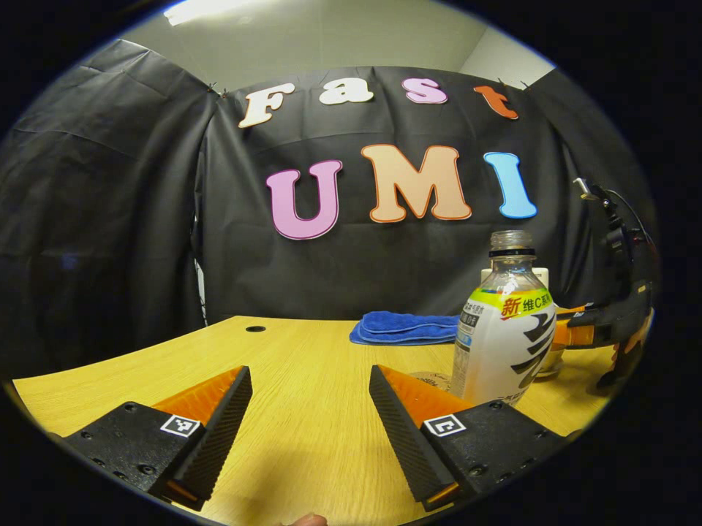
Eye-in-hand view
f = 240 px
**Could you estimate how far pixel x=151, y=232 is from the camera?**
Around 0.607 metres

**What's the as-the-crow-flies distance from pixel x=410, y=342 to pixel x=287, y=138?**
Around 0.901 metres

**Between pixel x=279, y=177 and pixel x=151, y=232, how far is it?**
Around 0.535 metres

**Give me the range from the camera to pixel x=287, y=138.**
Around 0.787 metres

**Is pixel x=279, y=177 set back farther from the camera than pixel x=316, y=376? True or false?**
True

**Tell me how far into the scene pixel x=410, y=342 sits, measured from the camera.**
Around 0.450 metres

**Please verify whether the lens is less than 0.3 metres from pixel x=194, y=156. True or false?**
False

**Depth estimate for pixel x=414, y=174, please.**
Around 0.742 metres

